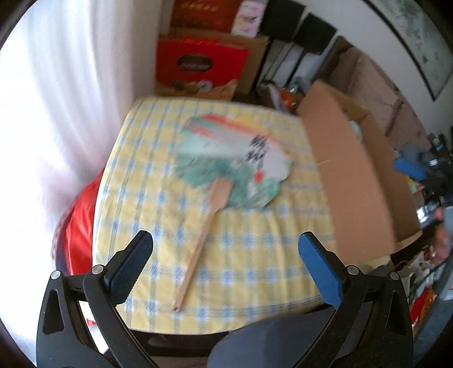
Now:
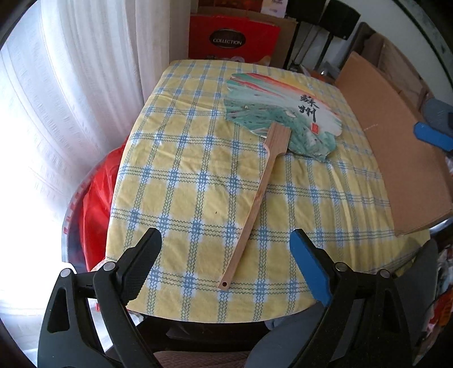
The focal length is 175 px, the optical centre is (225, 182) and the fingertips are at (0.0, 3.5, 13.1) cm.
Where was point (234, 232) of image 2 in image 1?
[181, 272]
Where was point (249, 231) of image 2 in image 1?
[191, 272]
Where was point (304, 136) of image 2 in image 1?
[246, 187]
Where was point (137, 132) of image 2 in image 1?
[105, 186]
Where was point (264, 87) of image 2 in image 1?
[216, 133]
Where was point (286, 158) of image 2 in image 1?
[226, 211]
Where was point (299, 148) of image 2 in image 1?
[238, 201]
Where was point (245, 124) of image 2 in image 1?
[192, 180]
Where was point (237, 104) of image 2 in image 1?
[187, 158]
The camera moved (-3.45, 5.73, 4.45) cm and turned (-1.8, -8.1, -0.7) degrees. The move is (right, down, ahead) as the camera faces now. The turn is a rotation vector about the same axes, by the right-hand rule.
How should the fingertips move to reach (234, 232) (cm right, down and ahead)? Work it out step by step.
Same point in image 1: (181, 272)
Lens distortion: too large to triangulate
Estimated depth ≈ 14.6 cm
Right of the camera = (x − centre x) × depth ÷ focal length = (234 − 225) × 14.6 ÷ 175 = 0.8 cm
Down from the camera = (y − centre y) × depth ÷ focal length = (232 − 182) × 14.6 ÷ 175 = 4.2 cm
Offset = (right, down, depth) − fingertips = (0.8, 4.2, 14.6) − (0.0, 3.5, 13.1) = (0.8, 0.7, 1.5) cm
Between the fingers? maybe
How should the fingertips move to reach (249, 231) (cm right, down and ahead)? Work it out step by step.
Same point in image 1: (191, 272)
Lens distortion: too large to triangulate
Estimated depth ≈ 14.5 cm
Right of the camera ≈ 2.1 cm
Down from the camera ≈ 4.2 cm
Offset = (right, down, depth) − fingertips = (2.1, 4.2, 14.5) − (0.0, 3.5, 13.1) = (2.1, 0.7, 1.4) cm
Between the fingers? maybe
